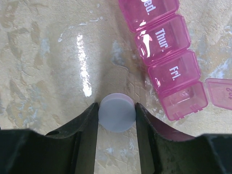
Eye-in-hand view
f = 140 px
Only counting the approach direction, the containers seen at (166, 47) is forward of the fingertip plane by 1.4 cm.
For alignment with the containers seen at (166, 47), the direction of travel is right.
